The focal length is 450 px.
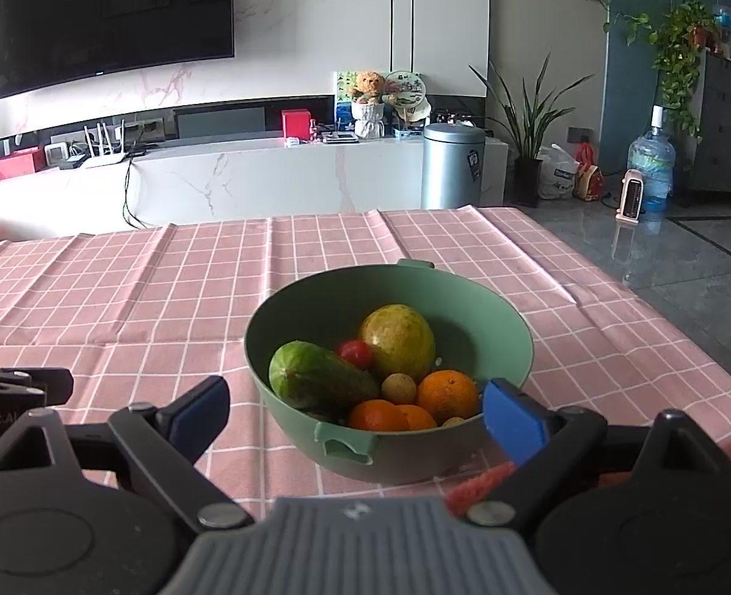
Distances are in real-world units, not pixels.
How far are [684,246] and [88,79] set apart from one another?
280.4 centimetres

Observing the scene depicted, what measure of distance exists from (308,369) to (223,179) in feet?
5.588

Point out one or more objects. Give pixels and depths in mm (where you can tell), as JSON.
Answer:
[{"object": "green cucumber", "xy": [319, 381], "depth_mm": 226}, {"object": "red tomato", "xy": [355, 351]}, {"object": "green bowl", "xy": [505, 351], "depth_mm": 327}, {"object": "yellow-green mango", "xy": [397, 342], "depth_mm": 338}]

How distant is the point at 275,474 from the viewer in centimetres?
29.1

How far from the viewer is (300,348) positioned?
21.9cm

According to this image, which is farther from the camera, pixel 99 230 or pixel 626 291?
pixel 99 230

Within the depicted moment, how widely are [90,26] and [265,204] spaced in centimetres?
113.6

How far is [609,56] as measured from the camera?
2.009 meters

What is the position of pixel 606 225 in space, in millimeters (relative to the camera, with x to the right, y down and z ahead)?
(1111, -317, 1889)

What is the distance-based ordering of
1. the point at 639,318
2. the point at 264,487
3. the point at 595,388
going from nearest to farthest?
the point at 264,487 → the point at 595,388 → the point at 639,318

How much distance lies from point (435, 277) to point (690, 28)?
2727mm

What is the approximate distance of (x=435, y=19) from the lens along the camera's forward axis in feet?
5.933

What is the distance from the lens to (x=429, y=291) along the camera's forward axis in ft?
1.261

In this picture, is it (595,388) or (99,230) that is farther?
(99,230)

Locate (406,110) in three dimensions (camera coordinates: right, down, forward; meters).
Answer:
(0.185, -0.830, 1.922)

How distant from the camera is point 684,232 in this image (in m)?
1.853

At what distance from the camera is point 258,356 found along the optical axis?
0.296 meters

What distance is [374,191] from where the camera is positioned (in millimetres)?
1897
